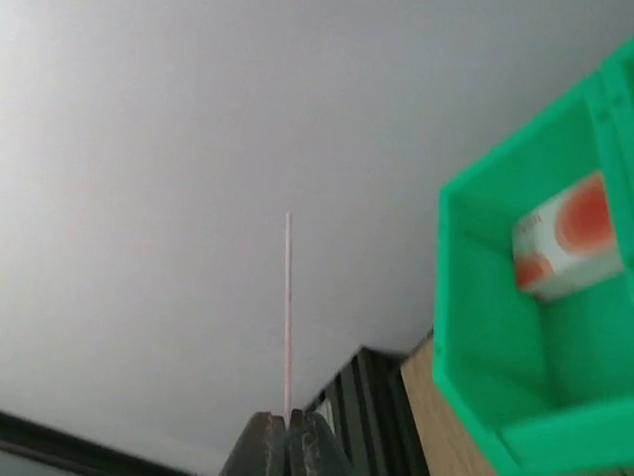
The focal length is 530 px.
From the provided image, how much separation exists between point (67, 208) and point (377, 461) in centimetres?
33.0

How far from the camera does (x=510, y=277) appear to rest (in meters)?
0.348

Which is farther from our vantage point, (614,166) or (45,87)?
(45,87)

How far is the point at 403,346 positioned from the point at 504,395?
24.6 centimetres

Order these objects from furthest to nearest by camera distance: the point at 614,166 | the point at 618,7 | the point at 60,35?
the point at 618,7
the point at 60,35
the point at 614,166

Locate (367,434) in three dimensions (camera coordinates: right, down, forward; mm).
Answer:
(43, 170, 454)

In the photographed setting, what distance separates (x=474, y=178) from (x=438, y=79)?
95 millimetres

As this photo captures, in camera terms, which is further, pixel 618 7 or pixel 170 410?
pixel 170 410

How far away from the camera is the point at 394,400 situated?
1.525ft

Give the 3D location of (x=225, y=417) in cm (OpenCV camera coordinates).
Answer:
(-10.2, 20.0, 57.9)

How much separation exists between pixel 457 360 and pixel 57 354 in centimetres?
40.9

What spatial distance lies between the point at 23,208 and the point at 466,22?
374 millimetres

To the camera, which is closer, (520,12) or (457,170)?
(520,12)

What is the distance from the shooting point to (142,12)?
357 millimetres

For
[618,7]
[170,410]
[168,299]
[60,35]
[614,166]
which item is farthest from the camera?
[170,410]

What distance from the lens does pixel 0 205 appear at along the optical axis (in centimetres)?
42.2

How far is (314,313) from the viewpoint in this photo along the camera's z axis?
0.509 meters

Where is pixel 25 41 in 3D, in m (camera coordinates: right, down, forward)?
(-0.204, -0.137, 0.357)

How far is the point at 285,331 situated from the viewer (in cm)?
51.7

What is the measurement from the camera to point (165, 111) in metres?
0.394

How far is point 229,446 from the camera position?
611 millimetres

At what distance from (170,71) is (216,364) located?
296 mm

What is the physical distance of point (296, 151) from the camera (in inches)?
16.53
